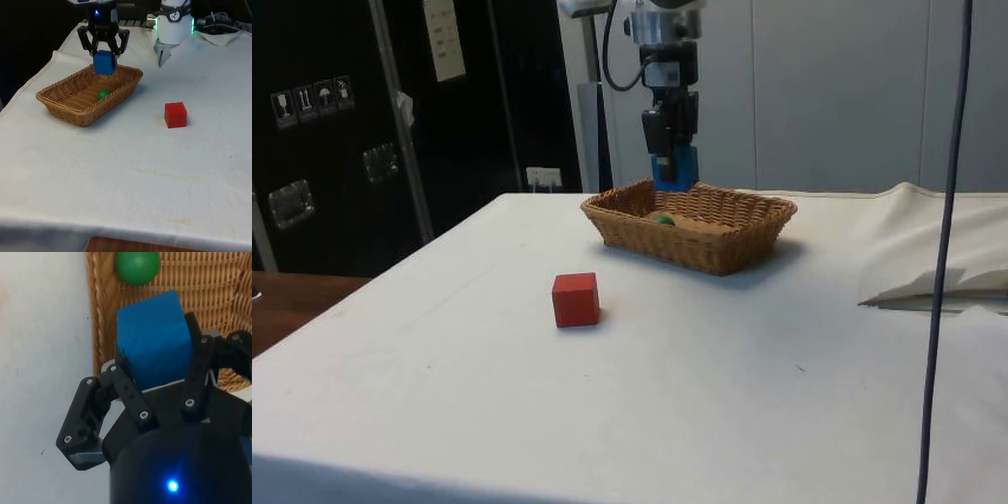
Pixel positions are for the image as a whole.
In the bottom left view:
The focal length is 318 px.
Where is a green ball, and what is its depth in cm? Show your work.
Location: (136, 266)
Edges: (115, 269), (159, 269)
Size in pixels = 159 - 115 = 44 px
Real size ≈ 4.0 cm
Depth = focal length × real size / size in pixels = 318 × 4.0 / 44 = 28.9 cm
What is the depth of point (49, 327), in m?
0.39
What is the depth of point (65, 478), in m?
0.59
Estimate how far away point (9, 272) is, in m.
0.34
